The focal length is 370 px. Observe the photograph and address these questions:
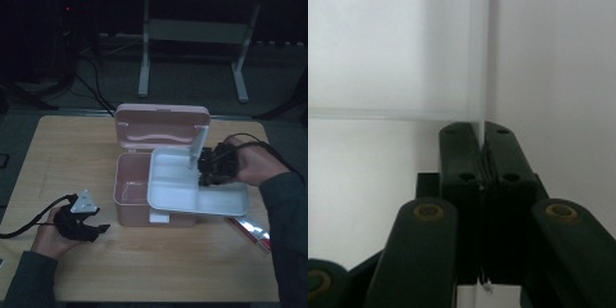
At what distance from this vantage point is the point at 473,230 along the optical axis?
8.3cm

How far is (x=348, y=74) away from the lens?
17.1cm

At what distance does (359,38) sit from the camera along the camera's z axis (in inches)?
6.60

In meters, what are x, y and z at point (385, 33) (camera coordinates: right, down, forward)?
(-0.035, -0.056, 0.168)

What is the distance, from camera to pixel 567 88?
179 mm

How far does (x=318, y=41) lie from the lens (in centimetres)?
16.7

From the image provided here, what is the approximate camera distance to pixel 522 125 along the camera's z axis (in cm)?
18.1

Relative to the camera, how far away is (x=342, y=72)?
170mm

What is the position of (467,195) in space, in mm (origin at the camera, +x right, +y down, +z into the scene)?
(1, 9, 82)

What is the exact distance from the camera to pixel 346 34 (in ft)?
0.549

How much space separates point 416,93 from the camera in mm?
174
